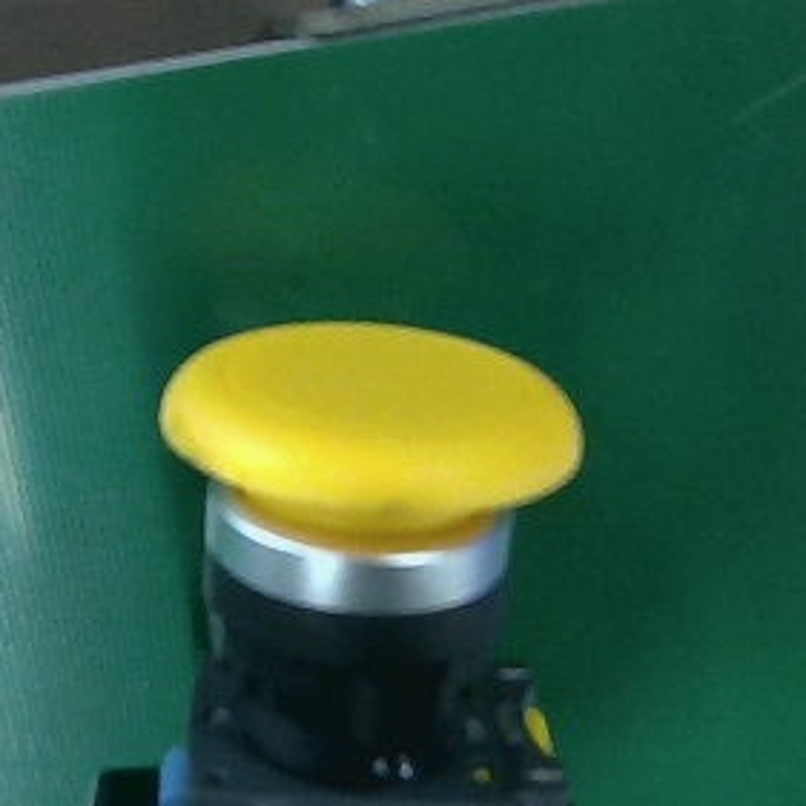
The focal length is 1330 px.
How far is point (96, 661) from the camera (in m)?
0.171
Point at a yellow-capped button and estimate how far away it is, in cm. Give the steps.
Location: (368, 437)
Edge pixels: (164, 434), (580, 434)
Size in pixels = 580 − 164 = 416 px
Physical size ≈ 4.2 cm
Distance = focal length × physical size ÷ size in pixels = 1330 × 4.2 ÷ 416 = 13.4 cm
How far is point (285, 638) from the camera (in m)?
0.129
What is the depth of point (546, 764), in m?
0.136
